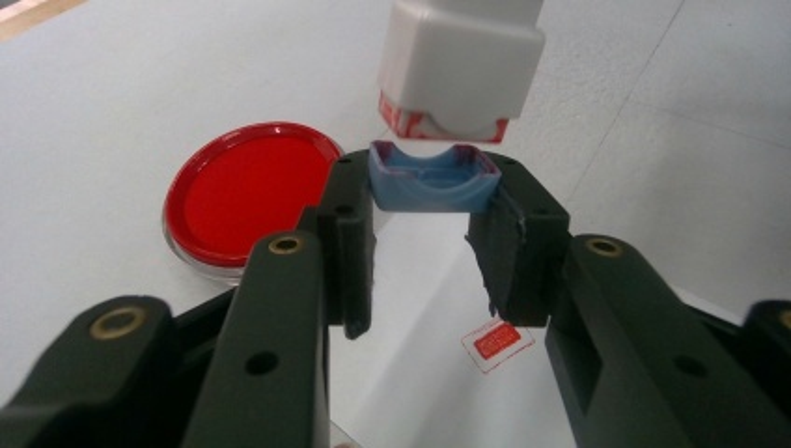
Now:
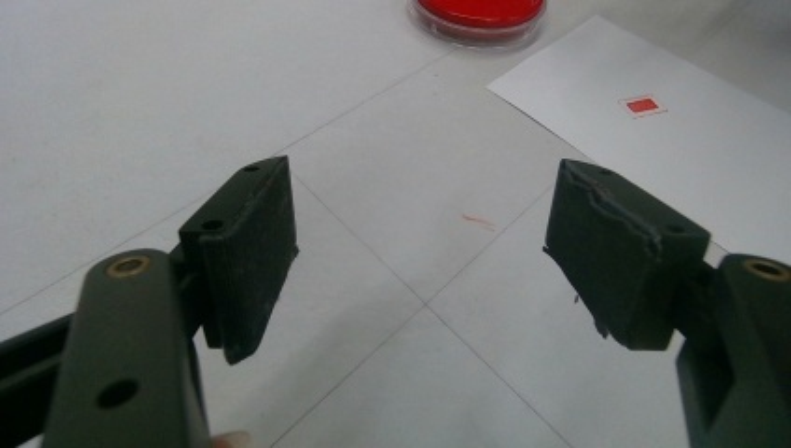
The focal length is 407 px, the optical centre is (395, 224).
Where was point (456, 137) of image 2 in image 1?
out of view
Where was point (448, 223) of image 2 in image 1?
out of view
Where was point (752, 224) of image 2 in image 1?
out of view
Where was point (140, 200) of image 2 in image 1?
out of view
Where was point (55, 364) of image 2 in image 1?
on the gripper
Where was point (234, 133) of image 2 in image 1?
out of view
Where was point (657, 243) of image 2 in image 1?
on the gripper
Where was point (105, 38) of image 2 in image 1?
out of view
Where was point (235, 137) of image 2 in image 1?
out of view
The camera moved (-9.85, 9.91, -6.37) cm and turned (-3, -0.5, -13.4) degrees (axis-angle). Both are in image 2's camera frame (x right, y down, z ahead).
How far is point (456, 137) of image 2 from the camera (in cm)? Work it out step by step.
Same point in image 1: out of view, so can't triangulate
Estimated depth ≈ 18.7 cm
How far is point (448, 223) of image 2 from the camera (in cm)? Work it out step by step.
Same point in image 1: out of view, so can't triangulate
Estimated depth ≈ 16.1 cm
